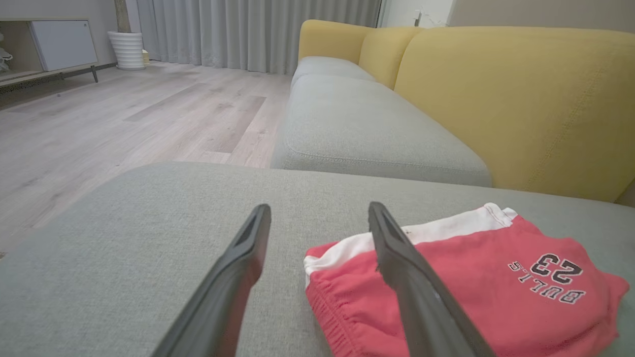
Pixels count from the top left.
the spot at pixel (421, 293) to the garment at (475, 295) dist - 172 mm
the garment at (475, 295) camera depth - 189 mm
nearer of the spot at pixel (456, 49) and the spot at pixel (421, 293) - the spot at pixel (421, 293)
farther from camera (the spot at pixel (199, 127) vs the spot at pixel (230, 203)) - the spot at pixel (199, 127)
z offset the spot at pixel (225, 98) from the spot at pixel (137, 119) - 642 mm
